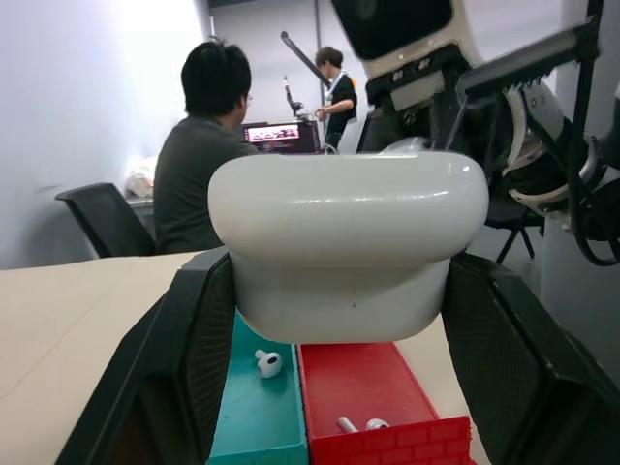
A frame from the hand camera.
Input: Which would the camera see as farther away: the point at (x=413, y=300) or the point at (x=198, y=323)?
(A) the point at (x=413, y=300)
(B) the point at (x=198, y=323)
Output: (A) the point at (x=413, y=300)
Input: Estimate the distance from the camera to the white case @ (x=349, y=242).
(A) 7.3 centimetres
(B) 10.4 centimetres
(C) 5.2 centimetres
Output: (A) 7.3 centimetres
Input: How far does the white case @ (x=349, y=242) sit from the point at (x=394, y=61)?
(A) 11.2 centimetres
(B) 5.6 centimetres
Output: (A) 11.2 centimetres
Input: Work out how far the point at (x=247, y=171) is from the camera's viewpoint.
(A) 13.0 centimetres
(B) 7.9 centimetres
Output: (B) 7.9 centimetres
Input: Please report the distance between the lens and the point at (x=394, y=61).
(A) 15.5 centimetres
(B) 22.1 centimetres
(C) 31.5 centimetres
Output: (A) 15.5 centimetres
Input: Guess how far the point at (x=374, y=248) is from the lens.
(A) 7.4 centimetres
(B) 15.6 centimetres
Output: (A) 7.4 centimetres
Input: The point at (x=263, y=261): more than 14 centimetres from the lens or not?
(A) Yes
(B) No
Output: (B) No
